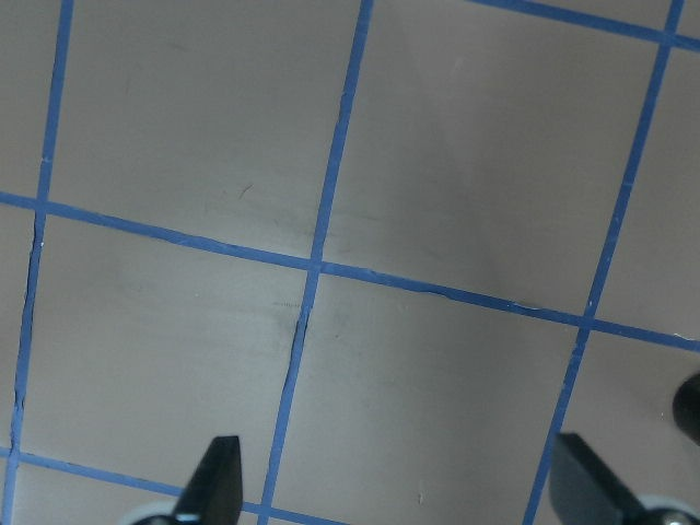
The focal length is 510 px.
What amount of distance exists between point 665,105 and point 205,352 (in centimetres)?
44.2

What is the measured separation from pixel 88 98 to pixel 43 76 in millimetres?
41

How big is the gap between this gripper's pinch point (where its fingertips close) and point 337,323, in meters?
0.29

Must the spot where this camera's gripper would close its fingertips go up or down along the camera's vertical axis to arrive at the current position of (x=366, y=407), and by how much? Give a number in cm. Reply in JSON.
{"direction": "down", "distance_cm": 7.3}

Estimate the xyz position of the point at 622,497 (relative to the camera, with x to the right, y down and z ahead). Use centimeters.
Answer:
(5.9, 5.2, 11.1)

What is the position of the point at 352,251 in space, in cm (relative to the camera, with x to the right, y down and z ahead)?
(-0.2, -0.9, 43.5)

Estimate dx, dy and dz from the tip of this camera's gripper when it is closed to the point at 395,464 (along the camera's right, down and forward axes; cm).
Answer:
(2.5, 12.7, 30.3)

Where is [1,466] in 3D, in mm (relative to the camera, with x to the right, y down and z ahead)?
(-333, 194, 474)

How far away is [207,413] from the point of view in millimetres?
461

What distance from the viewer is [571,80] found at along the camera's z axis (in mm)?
410

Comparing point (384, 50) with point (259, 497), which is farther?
point (259, 497)

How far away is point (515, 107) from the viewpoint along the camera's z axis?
414 mm

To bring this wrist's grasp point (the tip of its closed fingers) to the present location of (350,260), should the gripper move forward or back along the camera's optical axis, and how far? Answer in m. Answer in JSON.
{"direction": "forward", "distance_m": 0.276}

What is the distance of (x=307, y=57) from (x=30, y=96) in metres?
0.24

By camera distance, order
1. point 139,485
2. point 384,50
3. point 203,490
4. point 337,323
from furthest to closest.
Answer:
1. point 139,485
2. point 337,323
3. point 384,50
4. point 203,490

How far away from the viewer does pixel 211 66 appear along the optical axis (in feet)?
1.36

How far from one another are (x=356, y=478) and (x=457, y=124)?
1.078ft

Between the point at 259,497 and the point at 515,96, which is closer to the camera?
the point at 515,96

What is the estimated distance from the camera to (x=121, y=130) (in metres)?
0.42

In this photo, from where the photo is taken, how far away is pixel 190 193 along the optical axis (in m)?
0.43

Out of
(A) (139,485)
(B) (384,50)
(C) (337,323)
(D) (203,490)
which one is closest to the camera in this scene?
(D) (203,490)

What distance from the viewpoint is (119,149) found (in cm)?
42.7

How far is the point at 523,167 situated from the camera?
0.42 m

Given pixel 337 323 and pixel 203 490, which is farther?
pixel 337 323

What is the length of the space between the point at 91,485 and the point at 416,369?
1.066ft

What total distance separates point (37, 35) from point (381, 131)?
11.58 inches

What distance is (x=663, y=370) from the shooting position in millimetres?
444
